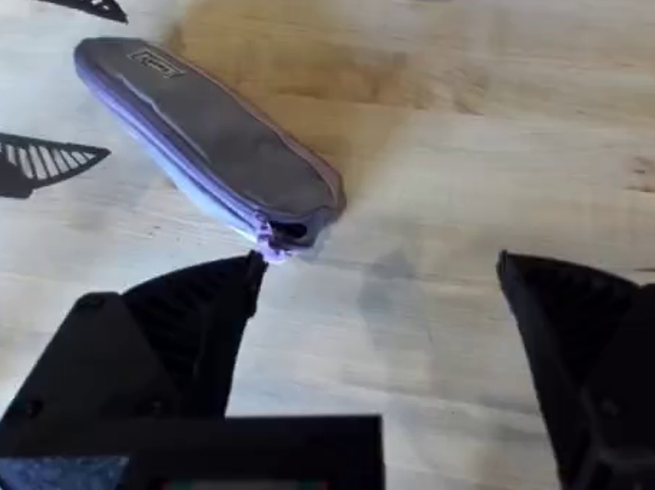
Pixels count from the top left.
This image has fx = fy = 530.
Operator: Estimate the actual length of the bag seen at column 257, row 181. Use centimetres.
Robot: Lengthwise, the bag seen at column 257, row 181 comes in at around 21.2 centimetres.
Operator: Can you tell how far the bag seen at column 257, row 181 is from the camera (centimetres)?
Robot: The z-distance from the camera to the bag seen at column 257, row 181 is 35.5 centimetres.
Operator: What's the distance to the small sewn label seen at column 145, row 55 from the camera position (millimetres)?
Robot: Along the camera's viewing axis, the small sewn label seen at column 145, row 55 is 393 millimetres out.
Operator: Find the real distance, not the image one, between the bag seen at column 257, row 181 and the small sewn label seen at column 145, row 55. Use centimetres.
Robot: The bag seen at column 257, row 181 and the small sewn label seen at column 145, row 55 are 14.0 centimetres apart.
